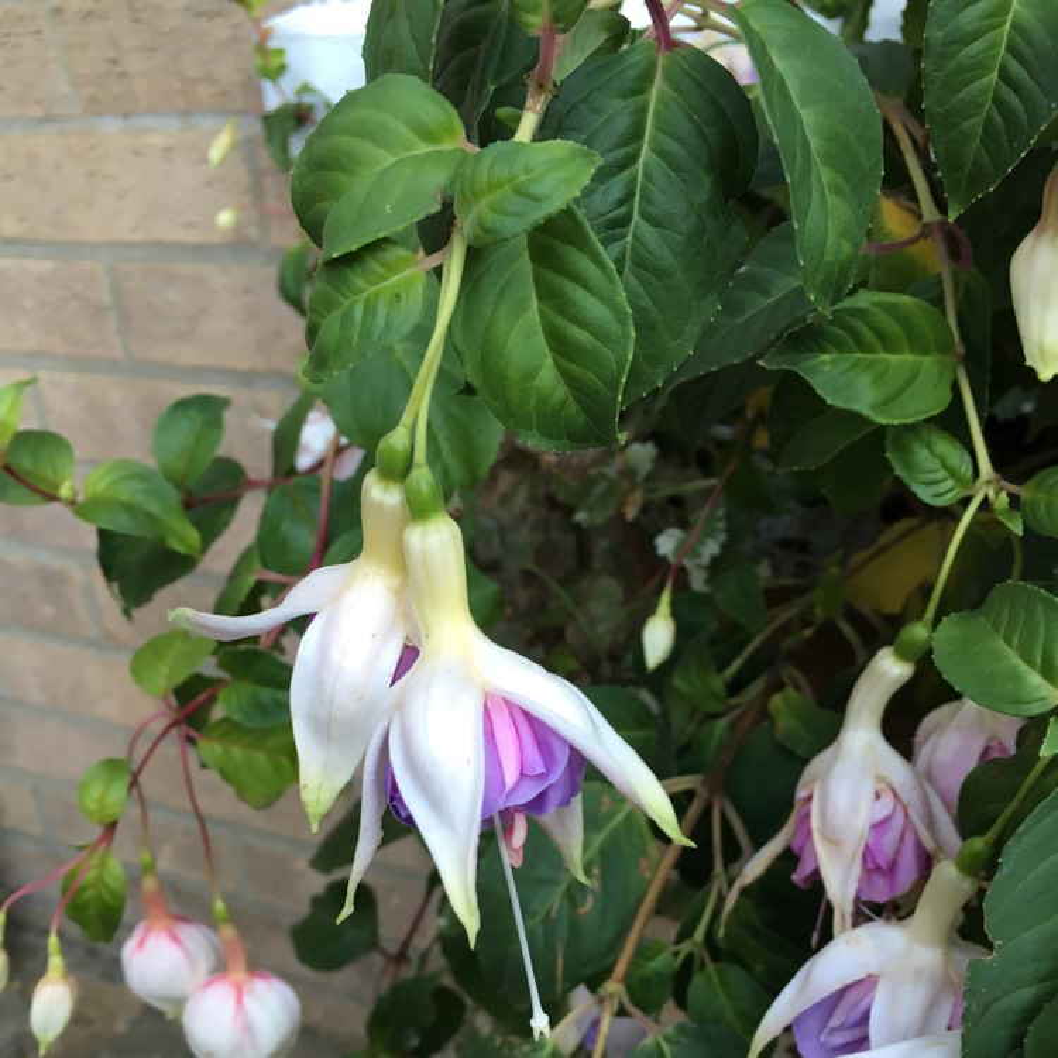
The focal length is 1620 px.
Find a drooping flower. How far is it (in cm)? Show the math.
Pixel: (463, 724)
Edge pixels: (408, 529), (577, 872)
Span in pixels = sqrt((577 - 408)^2 + (872 - 529)^2) = 382 px
Actual span: about 6.1 cm
Distance = focal length * actual span / span in pixels = 1620 * 6.1 / 382 = 25.9 cm
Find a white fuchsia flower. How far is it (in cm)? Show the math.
Pixel: (339, 645)
Edge pixels: (313, 831), (375, 470)
Span in pixels = sqrt((375 - 313)^2 + (831 - 470)^2) = 366 px
Actual span: about 5.9 cm
Distance = focal length * actual span / span in pixels = 1620 * 5.9 / 366 = 26.1 cm
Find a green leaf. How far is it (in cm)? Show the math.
Pixel: (663, 188)
Edge pixels: (652, 41), (675, 368)
Span in pixels = sqrt((675 - 652)^2 + (368 - 41)^2) = 328 px
Actual span: about 5.8 cm
Distance = focal length * actual span / span in pixels = 1620 * 5.8 / 328 = 28.6 cm
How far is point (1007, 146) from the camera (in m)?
0.285
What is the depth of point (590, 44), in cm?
31.8
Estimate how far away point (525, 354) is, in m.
0.264
